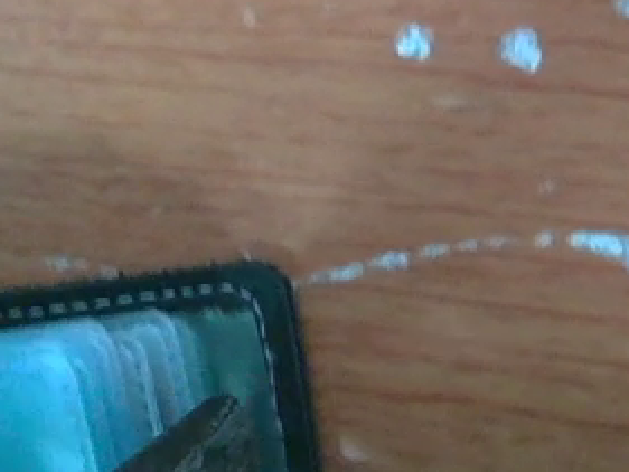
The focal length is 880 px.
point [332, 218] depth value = 0.106 m
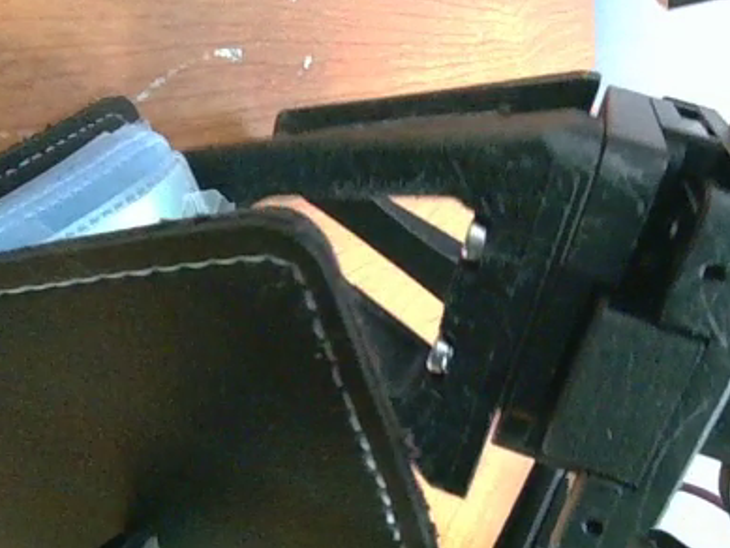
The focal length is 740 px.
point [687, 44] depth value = 0.580 m
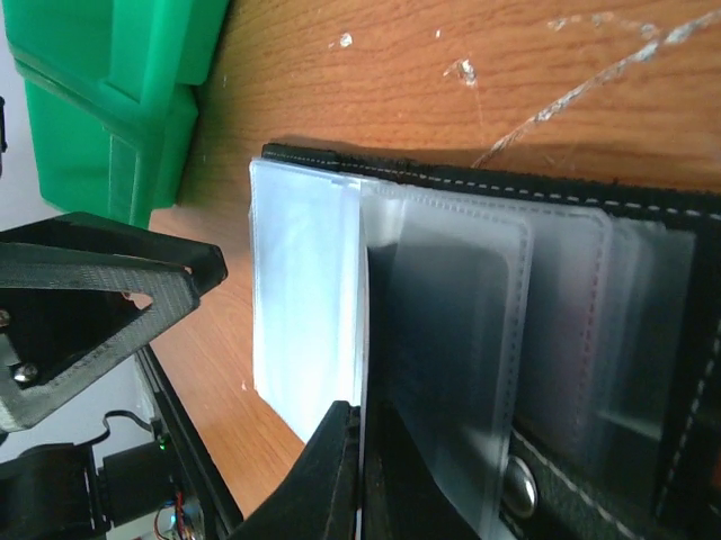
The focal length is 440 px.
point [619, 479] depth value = 0.066 m
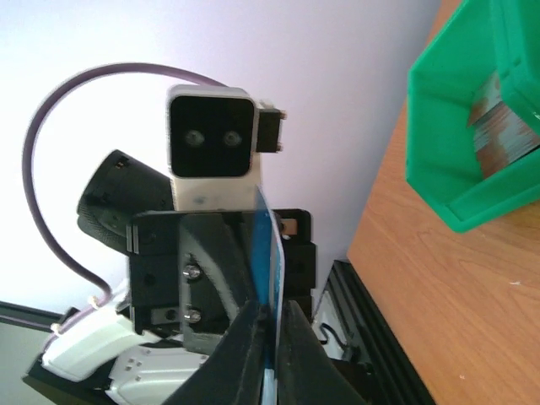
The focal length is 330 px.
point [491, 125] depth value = 0.299 m
